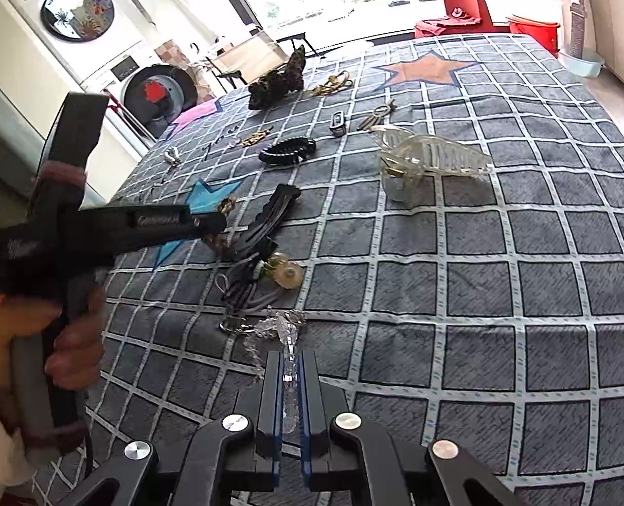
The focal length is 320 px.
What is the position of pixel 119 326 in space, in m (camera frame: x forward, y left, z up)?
(0.259, 0.186, -0.069)

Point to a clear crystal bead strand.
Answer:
(275, 329)

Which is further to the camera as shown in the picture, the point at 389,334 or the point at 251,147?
the point at 251,147

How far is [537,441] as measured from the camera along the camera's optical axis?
0.095m

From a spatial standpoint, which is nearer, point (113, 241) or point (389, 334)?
point (113, 241)

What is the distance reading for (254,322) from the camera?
19.9cm

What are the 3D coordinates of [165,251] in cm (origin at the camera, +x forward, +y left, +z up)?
(30.1, 14.9, 0.4)

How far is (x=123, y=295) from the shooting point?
0.287 meters

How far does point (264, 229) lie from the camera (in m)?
0.246

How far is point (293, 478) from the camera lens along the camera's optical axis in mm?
128

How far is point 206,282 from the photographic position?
0.795ft

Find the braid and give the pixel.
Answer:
[227,208]

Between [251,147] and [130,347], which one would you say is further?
[251,147]

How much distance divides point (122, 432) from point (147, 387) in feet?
0.149

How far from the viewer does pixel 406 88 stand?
319mm

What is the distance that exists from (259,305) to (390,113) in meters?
0.231

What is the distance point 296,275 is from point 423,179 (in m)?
0.117

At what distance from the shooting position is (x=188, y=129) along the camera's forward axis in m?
0.569

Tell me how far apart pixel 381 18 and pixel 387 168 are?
6.809ft
